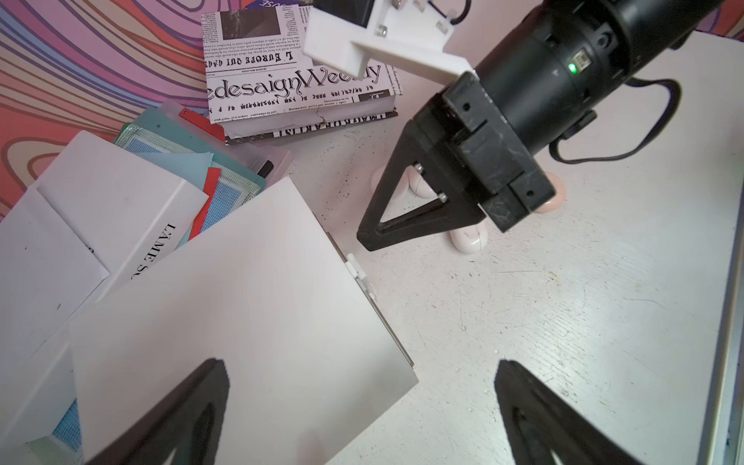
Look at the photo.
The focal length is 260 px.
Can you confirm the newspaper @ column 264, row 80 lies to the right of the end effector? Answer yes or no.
No.
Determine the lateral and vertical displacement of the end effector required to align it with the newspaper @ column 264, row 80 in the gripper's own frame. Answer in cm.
14.4 centimeters left, 9.6 centimeters up.
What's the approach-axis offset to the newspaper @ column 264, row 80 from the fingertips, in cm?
About 33.0 centimeters.
